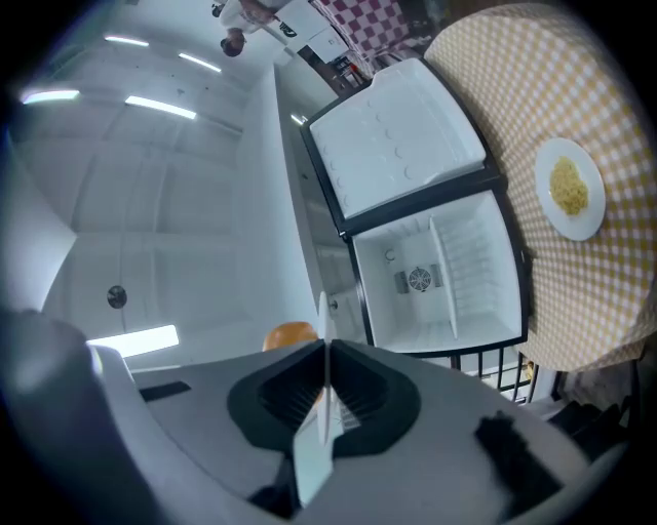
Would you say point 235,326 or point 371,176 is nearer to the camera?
point 371,176

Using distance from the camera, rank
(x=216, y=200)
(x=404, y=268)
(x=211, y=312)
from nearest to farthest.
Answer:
(x=404, y=268), (x=211, y=312), (x=216, y=200)

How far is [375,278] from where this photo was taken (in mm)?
518

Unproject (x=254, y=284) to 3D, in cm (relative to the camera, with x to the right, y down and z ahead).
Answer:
(-125.2, 36.5, 238.9)

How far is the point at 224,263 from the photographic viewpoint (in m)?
2.300

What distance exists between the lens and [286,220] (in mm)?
1853

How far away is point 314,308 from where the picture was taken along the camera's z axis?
1.629m

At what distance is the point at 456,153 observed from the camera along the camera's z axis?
248 millimetres

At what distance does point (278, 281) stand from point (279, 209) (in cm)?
96.1

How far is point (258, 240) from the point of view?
7.473 feet

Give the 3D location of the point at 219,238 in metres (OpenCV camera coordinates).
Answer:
(-1.901, -0.413, 2.310)

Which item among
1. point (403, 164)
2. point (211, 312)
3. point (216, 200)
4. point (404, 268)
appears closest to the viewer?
point (403, 164)

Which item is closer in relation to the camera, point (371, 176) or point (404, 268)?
point (371, 176)

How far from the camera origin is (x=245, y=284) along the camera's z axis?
8.131 ft

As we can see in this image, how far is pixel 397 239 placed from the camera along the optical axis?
22.78 inches

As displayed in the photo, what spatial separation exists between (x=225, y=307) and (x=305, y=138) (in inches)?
101.45

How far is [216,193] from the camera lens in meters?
2.362

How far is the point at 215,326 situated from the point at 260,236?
1554 millimetres

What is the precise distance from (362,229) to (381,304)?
26.3 cm

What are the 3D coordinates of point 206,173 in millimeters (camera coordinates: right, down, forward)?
(-2332, -1682, 2232)

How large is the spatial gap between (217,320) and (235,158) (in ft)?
10.940

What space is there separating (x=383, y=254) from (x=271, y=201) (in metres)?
1.971

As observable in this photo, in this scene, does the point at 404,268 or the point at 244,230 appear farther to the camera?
the point at 244,230
